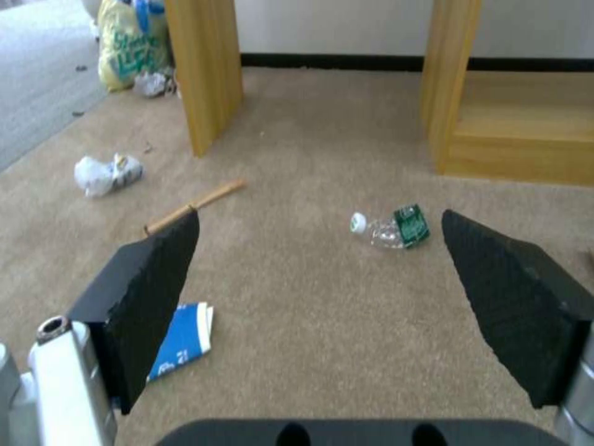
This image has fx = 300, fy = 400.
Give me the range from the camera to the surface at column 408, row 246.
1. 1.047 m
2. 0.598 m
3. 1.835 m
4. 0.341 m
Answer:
2.
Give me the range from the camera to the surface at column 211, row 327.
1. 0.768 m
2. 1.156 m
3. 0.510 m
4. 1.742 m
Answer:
3.
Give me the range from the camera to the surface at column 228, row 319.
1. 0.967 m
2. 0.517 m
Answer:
2.
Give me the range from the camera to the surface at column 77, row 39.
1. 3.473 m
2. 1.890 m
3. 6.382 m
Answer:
2.
